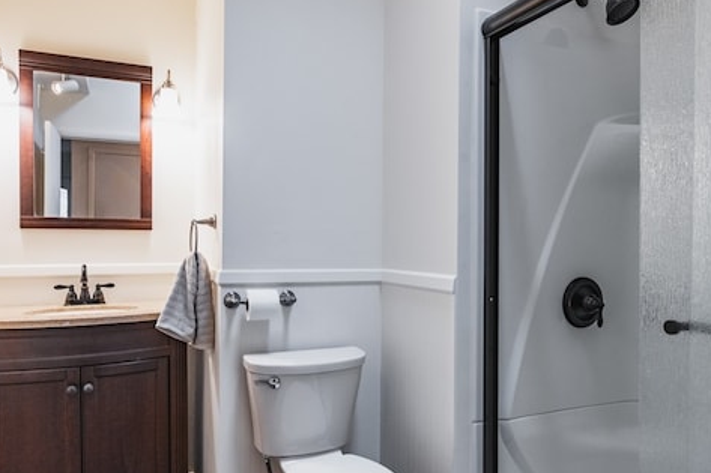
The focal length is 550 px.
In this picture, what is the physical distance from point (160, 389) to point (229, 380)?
0.40m

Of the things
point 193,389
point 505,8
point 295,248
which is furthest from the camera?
point 193,389

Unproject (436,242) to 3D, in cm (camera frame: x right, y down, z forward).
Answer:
(27, 2, 179)

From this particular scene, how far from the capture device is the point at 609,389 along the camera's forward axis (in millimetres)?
1910

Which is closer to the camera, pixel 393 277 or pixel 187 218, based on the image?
pixel 393 277

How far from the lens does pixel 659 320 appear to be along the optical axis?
52.2 inches

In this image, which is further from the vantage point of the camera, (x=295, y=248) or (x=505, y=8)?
(x=295, y=248)

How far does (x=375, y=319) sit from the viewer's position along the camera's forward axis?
2.13m

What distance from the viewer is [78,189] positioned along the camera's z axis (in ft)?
8.01

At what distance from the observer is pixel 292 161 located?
2.03m

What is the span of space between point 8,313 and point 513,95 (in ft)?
6.63

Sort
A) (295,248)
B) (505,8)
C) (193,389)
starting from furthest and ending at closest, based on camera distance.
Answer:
(193,389) → (295,248) → (505,8)

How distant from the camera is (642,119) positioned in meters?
1.39

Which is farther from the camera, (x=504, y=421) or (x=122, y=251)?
(x=122, y=251)

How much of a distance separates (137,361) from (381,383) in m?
0.94

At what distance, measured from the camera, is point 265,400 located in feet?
5.97

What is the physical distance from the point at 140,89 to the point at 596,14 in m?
1.93

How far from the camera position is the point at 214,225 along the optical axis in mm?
2062

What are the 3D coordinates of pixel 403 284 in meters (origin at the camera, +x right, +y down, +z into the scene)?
(0.17, 0.17, 1.97)

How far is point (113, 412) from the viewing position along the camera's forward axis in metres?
2.06

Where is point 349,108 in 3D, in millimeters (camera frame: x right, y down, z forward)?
(-21, -485, 2116)

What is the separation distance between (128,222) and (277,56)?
3.54 ft

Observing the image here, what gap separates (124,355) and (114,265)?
554 mm
